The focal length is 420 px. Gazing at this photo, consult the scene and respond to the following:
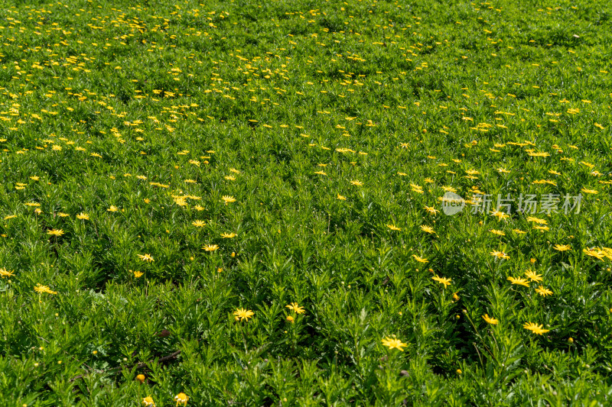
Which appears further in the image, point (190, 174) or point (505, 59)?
point (505, 59)

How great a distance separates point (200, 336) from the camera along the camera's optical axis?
7.57 ft

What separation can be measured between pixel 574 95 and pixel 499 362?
6181mm

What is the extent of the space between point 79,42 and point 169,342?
8.75m

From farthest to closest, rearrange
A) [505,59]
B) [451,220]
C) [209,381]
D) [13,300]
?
[505,59], [451,220], [13,300], [209,381]

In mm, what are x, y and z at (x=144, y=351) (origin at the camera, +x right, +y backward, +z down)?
(-839, -2174, 769)

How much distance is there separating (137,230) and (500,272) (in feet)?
8.49

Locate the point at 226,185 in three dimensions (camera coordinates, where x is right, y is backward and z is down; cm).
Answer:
(-75, -399, -17)

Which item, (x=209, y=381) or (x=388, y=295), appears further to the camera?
(x=388, y=295)

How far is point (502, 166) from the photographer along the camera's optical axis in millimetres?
4281

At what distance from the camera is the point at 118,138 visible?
4953 millimetres

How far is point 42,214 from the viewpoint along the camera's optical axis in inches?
137

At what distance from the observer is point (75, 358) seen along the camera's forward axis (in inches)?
77.8

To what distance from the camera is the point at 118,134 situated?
16.5 ft

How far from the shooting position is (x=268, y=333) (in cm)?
226

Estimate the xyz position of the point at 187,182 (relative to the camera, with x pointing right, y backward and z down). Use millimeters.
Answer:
(-1177, -4148, -204)

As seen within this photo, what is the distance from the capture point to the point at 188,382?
2039 millimetres

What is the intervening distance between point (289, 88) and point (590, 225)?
5.02 meters

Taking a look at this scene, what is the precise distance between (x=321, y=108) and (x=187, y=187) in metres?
3.22

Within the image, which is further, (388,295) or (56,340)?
(388,295)

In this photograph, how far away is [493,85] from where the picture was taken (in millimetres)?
7105

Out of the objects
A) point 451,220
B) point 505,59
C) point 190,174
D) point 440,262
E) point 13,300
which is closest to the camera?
point 13,300

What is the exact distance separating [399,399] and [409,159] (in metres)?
3.43
